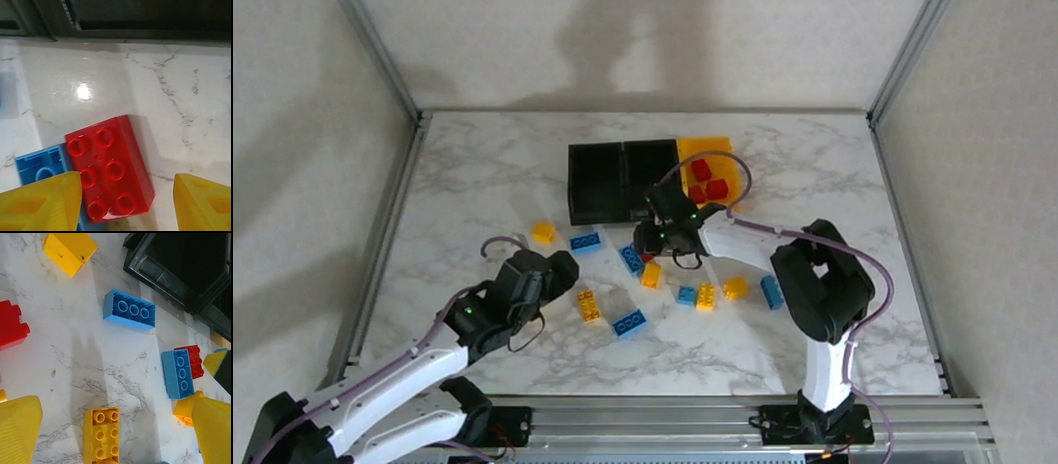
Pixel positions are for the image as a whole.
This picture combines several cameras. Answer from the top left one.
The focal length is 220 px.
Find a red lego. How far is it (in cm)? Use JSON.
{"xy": [107, 164], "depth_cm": 10.5}
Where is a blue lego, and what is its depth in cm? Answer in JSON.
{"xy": [40, 167], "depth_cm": 12.4}
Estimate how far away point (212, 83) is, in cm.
11.2
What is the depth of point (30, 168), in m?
0.12
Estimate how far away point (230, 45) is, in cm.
8.3
